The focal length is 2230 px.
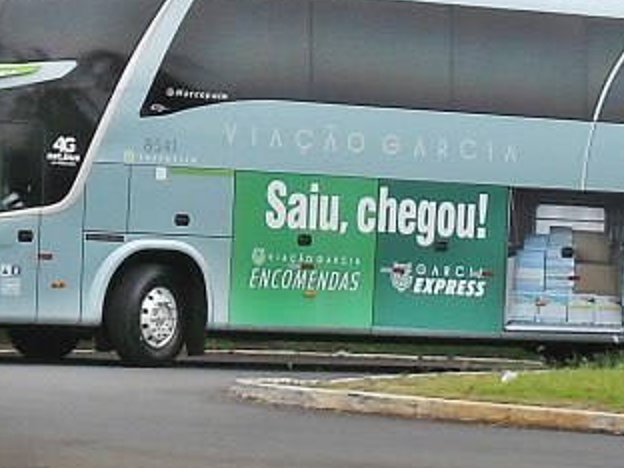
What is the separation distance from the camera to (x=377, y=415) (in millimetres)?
16677

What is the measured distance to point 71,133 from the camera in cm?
2264

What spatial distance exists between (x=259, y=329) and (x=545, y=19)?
4.81 meters

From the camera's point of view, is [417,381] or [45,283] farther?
[45,283]

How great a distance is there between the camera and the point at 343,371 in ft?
83.6

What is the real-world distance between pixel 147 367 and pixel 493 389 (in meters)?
6.07

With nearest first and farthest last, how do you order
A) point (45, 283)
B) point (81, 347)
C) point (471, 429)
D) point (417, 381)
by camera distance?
point (471, 429)
point (417, 381)
point (45, 283)
point (81, 347)

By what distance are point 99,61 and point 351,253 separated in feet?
11.4

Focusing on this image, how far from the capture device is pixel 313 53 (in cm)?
2367

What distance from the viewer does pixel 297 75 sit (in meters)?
23.6

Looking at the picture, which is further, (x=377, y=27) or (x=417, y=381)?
(x=377, y=27)

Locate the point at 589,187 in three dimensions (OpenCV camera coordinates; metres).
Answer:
(3.08, -0.52, 24.66)

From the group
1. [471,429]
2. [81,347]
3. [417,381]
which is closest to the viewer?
[471,429]

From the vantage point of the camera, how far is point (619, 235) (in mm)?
24877

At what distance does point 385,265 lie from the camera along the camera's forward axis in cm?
2401

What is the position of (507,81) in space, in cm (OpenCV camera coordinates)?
(214, -168, 2438)

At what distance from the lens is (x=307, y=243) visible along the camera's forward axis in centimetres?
2374

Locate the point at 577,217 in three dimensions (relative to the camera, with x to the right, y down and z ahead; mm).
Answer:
(2948, -188, 24720)

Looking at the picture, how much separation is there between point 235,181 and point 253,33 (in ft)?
5.13

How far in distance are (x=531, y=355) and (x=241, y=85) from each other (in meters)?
8.43

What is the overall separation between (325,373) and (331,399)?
7.16 m

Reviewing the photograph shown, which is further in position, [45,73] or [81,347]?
[81,347]

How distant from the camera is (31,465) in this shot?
12.0 m
